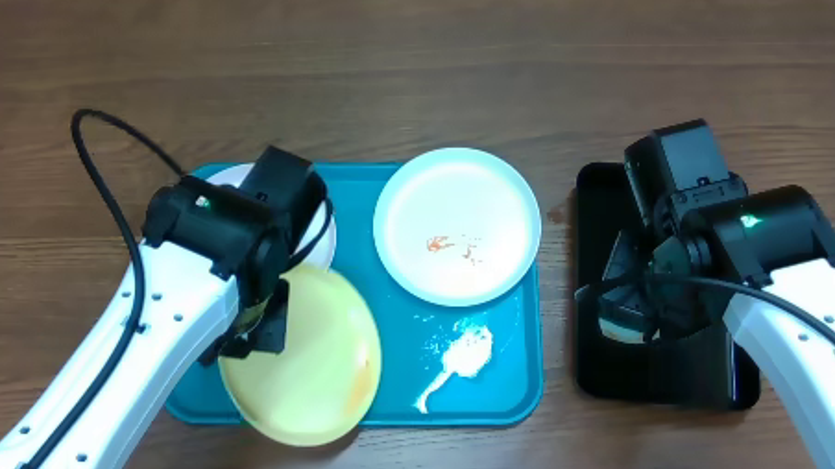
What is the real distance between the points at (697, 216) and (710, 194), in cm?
6.1
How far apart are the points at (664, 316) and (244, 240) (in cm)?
35.2
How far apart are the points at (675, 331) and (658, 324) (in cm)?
2.3
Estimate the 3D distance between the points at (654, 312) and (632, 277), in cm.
3.3
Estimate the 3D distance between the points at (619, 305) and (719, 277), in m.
0.18
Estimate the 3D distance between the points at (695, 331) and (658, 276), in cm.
8.3
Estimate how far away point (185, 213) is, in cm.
51.9
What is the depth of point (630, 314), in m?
0.68
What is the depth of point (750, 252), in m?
0.49
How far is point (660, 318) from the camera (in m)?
0.68
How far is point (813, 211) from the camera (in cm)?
50.4
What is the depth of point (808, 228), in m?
0.50
